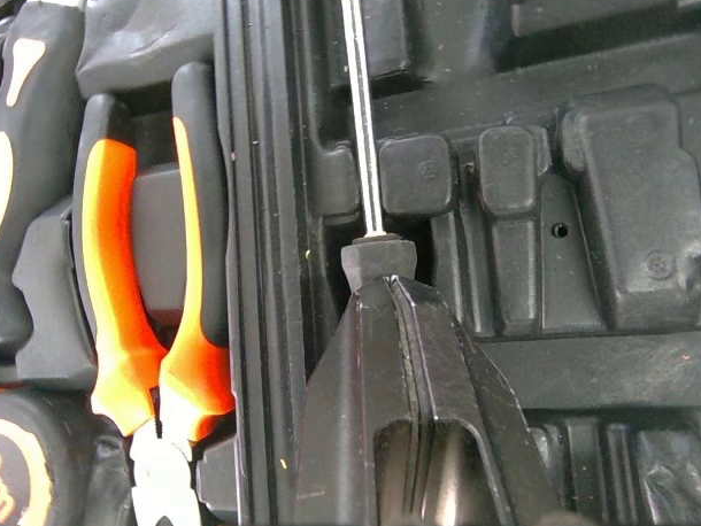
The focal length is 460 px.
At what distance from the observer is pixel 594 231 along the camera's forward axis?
0.097 m

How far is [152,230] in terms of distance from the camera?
0.431 ft

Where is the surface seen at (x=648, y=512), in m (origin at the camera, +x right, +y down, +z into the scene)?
(0.060, 0.051, 0.089)

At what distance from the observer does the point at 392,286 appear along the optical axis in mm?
95

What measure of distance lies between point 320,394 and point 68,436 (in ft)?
0.351

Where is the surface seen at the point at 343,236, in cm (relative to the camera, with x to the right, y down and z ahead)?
(-0.2, -0.7, 11.4)

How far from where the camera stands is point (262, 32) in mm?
114

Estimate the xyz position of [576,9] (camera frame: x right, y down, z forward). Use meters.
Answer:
(0.052, -0.059, 0.103)

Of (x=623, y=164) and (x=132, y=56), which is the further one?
(x=132, y=56)

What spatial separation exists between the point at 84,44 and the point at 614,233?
0.156m

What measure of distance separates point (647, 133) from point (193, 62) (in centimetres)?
11.2

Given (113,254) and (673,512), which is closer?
(673,512)

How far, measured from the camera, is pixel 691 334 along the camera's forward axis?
9.8 cm

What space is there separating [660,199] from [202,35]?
118 millimetres

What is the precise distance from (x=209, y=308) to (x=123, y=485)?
0.058 m

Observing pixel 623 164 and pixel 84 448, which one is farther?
pixel 84 448

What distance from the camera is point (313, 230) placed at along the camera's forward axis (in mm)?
112

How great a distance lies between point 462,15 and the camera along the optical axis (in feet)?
0.385

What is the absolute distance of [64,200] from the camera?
0.143 meters

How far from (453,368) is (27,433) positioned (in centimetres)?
13.5

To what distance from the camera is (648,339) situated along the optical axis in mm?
100
